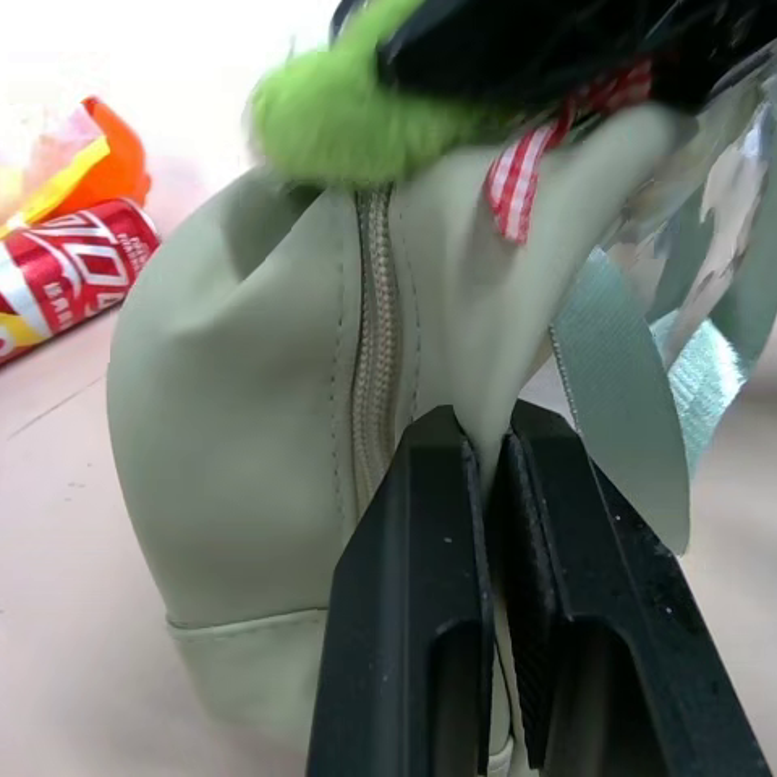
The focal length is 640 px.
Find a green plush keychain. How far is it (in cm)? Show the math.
Location: (331, 120)
Edges: (317, 48), (409, 174)
Size in pixels = sqrt((409 - 317)^2 + (174 - 48)^2) = 156 px
Actual size: about 2.5 cm
Distance = focal length * actual size / size in pixels = 640 * 2.5 / 156 = 10.3 cm
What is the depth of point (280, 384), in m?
0.11
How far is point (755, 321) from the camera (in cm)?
19.8
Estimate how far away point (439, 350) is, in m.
0.10
